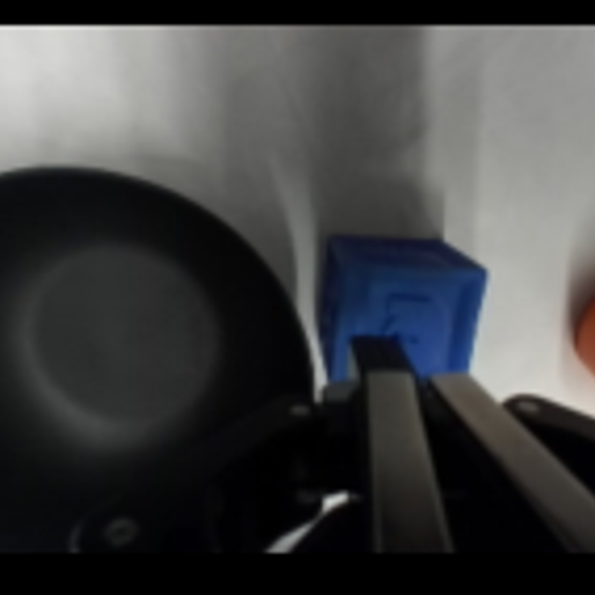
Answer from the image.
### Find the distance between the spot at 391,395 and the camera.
About 108 millimeters

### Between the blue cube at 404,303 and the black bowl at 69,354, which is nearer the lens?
The blue cube

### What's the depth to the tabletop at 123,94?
About 217 millimeters

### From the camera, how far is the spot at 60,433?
About 254 millimeters

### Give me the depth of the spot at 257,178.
About 231 millimeters

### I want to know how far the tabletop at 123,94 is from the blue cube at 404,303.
About 150 millimeters

